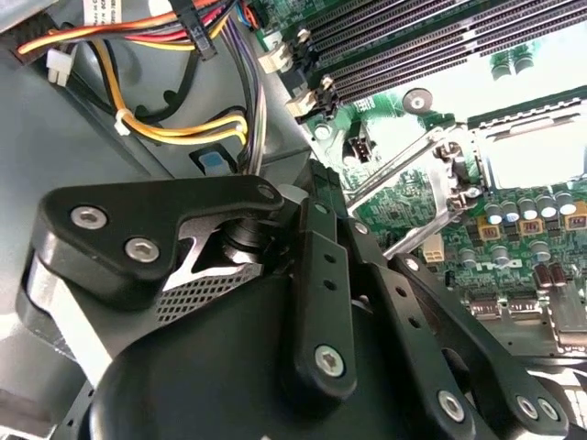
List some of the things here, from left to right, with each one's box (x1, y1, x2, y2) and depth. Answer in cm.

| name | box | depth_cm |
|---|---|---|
| white plastic connector | [46, 47, 77, 87] | 16.8 |
| yellow cable | [96, 42, 248, 145] | 12.8 |
| black plastic connector | [170, 0, 217, 60] | 10.3 |
| white plastic connector | [258, 42, 292, 73] | 12.9 |
| white plastic connector | [285, 91, 316, 117] | 14.1 |
| black memory slot | [308, 0, 409, 42] | 12.5 |
| black memory slot | [315, 0, 456, 62] | 12.0 |
| black memory slot | [329, 0, 573, 89] | 12.0 |
| black memory slot | [338, 0, 587, 104] | 11.1 |
| white plastic connector | [422, 234, 445, 263] | 20.2 |
| cylindrical capacitor | [460, 248, 477, 269] | 20.7 |
| cylindrical capacitor | [484, 204, 503, 225] | 17.8 |
| cylindrical capacitor | [492, 246, 510, 267] | 19.8 |
| cylindrical capacitor | [501, 201, 520, 223] | 17.5 |
| cylindrical capacitor | [518, 199, 537, 220] | 17.1 |
| cylindrical capacitor | [530, 241, 551, 262] | 18.8 |
| cylindrical capacitor | [534, 263, 553, 289] | 20.2 |
| cylindrical capacitor | [537, 195, 557, 218] | 16.6 |
| cylindrical capacitor | [549, 262, 567, 287] | 19.9 |
| cylindrical capacitor | [555, 192, 577, 215] | 16.3 |

